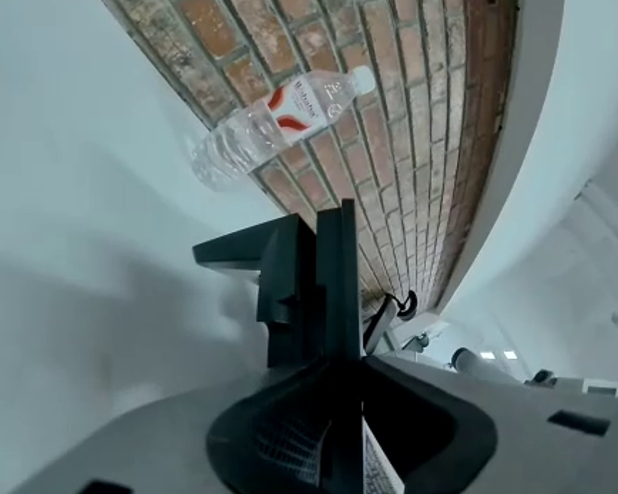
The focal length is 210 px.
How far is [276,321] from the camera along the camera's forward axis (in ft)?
0.37

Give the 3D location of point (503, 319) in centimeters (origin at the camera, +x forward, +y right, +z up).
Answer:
(211.5, 259.1, -98.7)

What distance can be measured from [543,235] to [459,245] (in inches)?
63.26

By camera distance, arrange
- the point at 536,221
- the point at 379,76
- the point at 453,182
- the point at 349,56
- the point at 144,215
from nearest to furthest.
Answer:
the point at 144,215 < the point at 349,56 < the point at 379,76 < the point at 453,182 < the point at 536,221

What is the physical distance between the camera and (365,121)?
0.40m

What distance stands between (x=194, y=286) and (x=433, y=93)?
1.839 feet

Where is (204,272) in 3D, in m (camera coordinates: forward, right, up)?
(0.179, -0.090, -0.021)

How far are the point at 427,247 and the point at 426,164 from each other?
21.83 inches

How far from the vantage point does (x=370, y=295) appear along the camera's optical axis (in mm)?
1213

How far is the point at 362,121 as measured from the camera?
1.310 ft

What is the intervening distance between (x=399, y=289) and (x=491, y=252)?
64.4 centimetres

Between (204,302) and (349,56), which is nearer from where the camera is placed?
(204,302)

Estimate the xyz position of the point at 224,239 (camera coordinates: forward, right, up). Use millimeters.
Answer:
(155, -62, 5)

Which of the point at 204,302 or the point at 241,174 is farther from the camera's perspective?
the point at 241,174

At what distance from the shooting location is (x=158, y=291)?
0.421 ft

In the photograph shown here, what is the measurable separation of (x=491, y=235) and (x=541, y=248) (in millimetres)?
2545

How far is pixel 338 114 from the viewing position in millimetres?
234

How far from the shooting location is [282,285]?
0.12 meters

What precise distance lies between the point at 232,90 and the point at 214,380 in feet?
1.25

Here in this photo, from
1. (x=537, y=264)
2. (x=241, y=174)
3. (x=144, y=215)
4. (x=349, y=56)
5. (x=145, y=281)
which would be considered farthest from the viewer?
(x=537, y=264)

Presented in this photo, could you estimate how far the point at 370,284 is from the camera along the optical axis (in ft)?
3.52

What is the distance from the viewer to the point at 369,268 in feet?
3.04

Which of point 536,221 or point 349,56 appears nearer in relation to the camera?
point 349,56
